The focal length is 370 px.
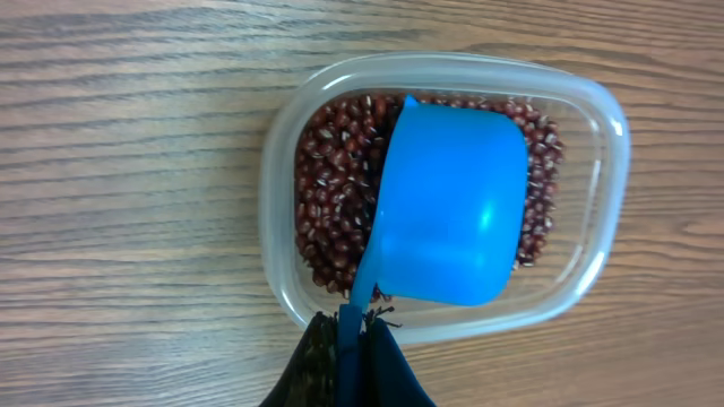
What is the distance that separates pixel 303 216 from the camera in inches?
6.54

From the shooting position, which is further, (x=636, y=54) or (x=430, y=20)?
(x=636, y=54)

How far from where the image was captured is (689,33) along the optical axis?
245mm

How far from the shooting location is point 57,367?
194 millimetres

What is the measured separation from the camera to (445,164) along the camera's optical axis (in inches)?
5.15

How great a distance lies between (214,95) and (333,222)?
8.7cm

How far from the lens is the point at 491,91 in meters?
0.16

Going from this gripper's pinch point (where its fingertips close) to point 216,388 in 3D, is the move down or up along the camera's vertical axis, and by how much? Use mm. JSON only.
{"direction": "down", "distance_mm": 79}

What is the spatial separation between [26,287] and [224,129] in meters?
0.12

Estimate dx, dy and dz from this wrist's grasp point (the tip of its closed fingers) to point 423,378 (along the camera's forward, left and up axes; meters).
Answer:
(0.168, -0.047, -0.092)

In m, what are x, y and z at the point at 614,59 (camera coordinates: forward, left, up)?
(0.235, -0.166, 0.092)

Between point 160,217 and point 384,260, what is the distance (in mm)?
126

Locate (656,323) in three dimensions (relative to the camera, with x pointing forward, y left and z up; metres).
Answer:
(0.316, -0.259, -0.106)

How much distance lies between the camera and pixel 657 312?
1.025ft

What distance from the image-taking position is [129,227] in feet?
0.61

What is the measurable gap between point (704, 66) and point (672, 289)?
0.18 metres

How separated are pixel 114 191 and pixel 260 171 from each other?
7.1cm

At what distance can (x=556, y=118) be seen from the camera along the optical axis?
17.6 centimetres

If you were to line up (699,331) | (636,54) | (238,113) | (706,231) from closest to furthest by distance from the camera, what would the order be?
(238,113) → (636,54) → (706,231) → (699,331)

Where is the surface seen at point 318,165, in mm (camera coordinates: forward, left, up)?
(162, 18, 16)

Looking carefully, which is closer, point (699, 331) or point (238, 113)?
point (238, 113)

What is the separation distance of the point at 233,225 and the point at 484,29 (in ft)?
0.58

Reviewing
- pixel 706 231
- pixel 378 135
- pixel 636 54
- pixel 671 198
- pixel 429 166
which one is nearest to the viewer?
pixel 429 166

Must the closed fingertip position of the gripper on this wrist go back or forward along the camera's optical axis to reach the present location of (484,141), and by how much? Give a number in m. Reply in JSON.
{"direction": "forward", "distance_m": 0.039}

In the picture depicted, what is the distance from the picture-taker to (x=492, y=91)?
0.527ft

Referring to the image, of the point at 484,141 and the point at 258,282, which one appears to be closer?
the point at 484,141

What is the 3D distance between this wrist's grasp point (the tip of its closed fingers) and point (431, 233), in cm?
4.8
